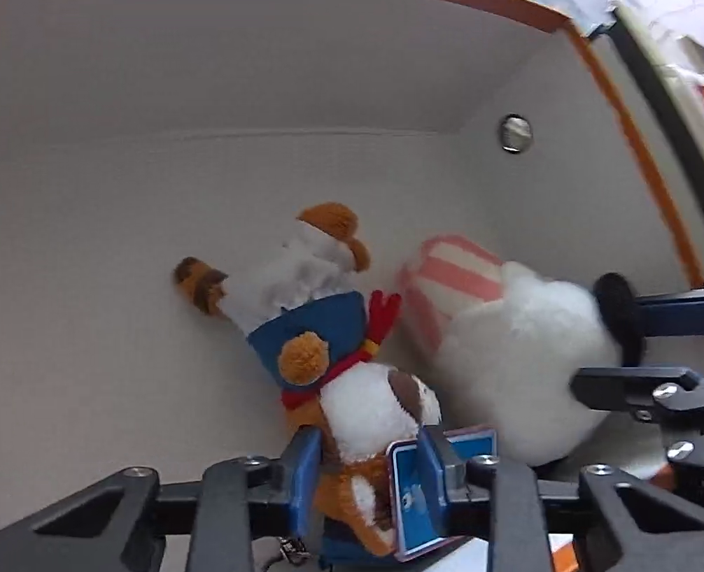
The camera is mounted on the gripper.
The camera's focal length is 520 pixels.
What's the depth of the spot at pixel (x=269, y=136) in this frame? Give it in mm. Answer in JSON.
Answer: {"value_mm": 229}
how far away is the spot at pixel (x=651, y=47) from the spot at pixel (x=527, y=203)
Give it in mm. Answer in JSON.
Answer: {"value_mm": 562}
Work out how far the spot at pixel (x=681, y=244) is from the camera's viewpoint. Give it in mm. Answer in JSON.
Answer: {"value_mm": 188}
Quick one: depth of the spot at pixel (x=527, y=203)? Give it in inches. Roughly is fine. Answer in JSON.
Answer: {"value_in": 10}
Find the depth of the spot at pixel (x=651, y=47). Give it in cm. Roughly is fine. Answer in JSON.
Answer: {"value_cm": 59}
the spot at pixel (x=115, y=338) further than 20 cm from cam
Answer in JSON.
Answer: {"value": false}
